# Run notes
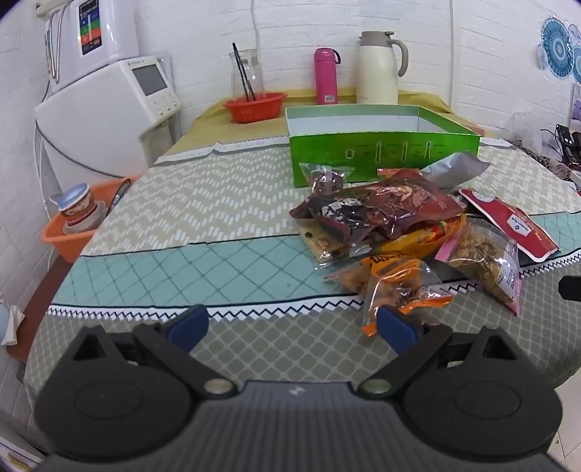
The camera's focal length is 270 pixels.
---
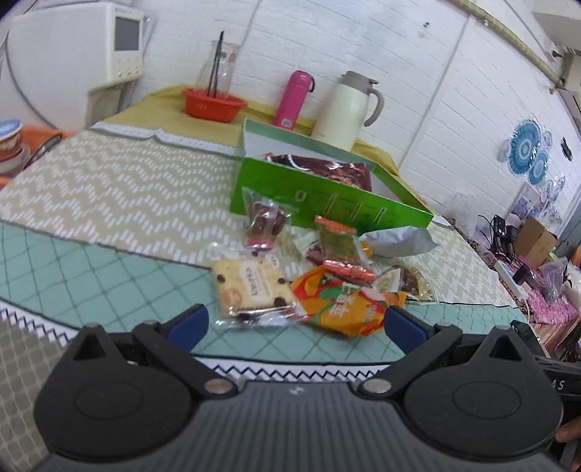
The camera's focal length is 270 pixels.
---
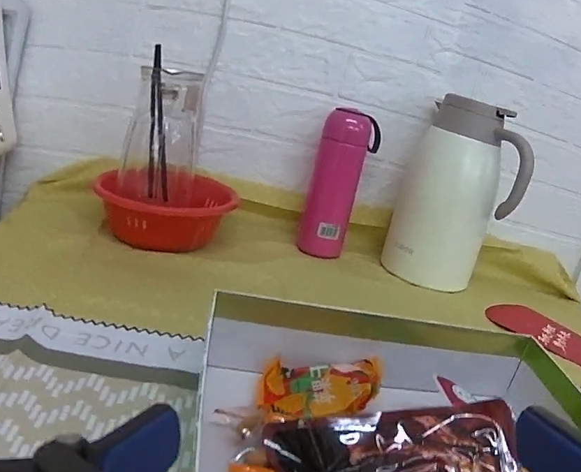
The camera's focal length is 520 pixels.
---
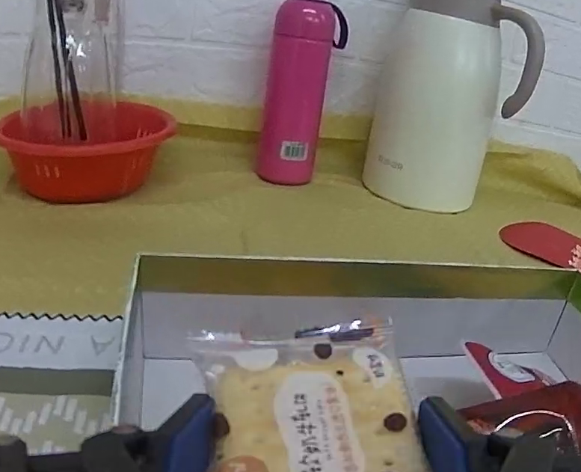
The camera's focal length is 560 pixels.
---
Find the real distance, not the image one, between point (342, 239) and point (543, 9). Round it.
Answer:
43 centimetres
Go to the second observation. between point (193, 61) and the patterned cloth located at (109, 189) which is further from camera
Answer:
Point (193, 61)
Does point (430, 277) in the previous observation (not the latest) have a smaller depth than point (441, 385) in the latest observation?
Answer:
Nope
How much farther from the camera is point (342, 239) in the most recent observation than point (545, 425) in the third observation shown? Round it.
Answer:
39 centimetres
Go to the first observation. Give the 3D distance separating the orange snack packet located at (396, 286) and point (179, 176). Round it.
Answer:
41 centimetres
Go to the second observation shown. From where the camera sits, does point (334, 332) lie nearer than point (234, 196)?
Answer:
Yep
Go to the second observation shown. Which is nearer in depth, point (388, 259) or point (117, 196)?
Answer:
Point (117, 196)
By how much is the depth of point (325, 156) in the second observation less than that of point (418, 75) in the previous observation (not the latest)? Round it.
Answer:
21 centimetres
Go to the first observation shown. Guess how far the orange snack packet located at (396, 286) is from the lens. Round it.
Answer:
17 centimetres
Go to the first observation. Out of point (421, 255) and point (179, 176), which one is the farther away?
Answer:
Point (179, 176)
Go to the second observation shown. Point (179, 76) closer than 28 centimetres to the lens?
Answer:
Nope
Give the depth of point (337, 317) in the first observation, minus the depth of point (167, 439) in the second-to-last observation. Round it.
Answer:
7 centimetres
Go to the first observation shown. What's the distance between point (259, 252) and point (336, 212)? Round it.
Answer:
8 centimetres
